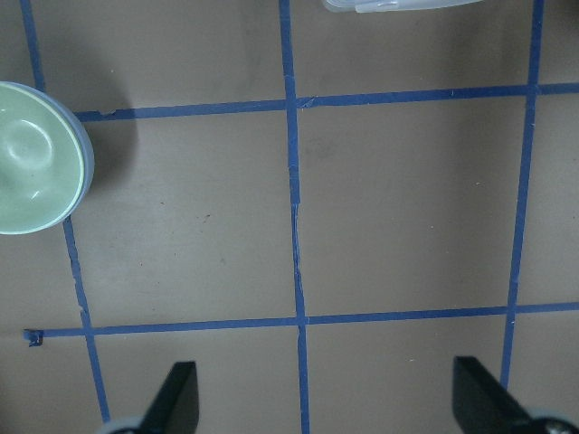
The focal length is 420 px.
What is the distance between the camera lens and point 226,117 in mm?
422

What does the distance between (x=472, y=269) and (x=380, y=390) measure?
0.596ft

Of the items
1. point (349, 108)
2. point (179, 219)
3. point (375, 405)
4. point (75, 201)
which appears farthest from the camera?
point (375, 405)

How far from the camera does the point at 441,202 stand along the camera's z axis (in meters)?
0.442

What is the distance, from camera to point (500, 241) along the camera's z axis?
1.490 ft

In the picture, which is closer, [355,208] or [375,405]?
[355,208]

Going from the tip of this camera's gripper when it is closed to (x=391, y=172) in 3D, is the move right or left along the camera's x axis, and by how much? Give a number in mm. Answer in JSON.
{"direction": "right", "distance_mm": 91}

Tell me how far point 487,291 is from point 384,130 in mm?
217

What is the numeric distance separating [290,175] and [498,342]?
310 mm

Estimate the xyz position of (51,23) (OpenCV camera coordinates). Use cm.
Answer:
(-23.1, -18.6, 40.2)

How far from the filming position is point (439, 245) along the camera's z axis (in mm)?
455

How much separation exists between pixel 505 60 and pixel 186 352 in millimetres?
462

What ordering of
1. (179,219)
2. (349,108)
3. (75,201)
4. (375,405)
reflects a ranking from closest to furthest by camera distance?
(75,201) → (349,108) → (179,219) → (375,405)

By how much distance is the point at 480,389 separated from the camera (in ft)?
0.403

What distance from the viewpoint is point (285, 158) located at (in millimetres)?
432

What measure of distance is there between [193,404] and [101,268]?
374mm

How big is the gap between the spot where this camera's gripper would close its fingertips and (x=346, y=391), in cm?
38.4

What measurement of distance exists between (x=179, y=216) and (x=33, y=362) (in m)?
0.261

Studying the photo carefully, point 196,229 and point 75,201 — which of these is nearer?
point 75,201

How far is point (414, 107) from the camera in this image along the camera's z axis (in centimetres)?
41.7

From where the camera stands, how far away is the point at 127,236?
45.8cm

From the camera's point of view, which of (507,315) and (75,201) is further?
(507,315)

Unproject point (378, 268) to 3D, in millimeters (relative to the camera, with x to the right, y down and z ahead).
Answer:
(96, 56, 462)

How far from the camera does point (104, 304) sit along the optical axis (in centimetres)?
47.9

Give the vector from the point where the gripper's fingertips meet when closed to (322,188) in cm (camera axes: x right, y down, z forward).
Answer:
(2.1, -8.7, 27.9)

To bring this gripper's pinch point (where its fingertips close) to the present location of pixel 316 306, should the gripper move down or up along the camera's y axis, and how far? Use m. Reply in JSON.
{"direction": "down", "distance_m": 0.043}

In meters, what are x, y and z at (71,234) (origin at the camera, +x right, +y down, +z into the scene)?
(-0.239, 0.019, 0.459)
